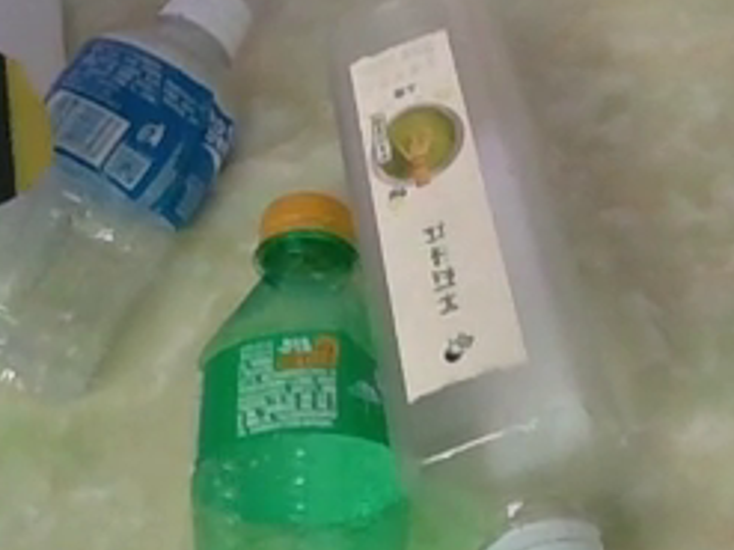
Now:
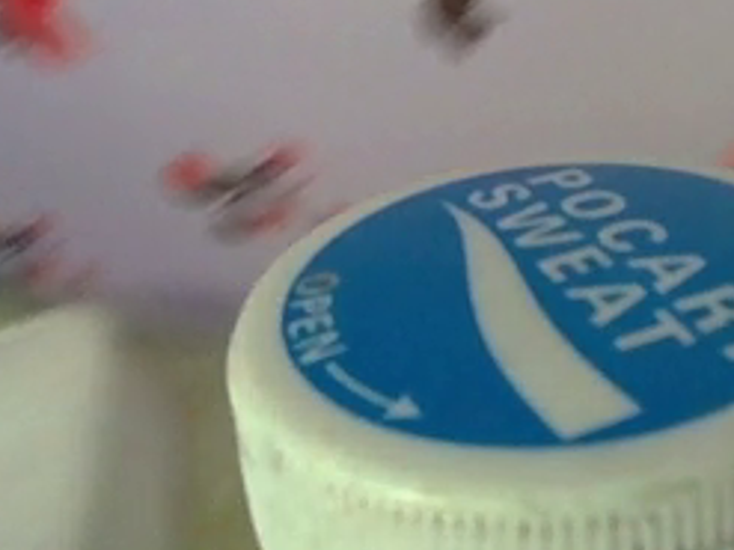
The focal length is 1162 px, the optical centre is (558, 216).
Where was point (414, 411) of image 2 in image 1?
moved
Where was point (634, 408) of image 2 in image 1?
moved
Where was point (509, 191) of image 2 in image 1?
moved
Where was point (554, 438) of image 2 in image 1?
moved
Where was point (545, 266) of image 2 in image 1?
moved
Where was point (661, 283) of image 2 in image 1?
moved
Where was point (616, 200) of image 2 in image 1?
moved
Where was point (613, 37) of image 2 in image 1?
out of view
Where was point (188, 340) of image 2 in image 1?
out of view
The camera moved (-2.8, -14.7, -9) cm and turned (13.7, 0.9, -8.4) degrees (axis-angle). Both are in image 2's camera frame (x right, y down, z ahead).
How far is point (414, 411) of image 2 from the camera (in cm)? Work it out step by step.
Same point in image 1: it moved, so can't triangulate
Depth by eye: about 6.0 cm
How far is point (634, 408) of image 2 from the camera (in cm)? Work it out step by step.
Same point in image 1: it moved, so can't triangulate
Depth by eye: about 5.9 cm
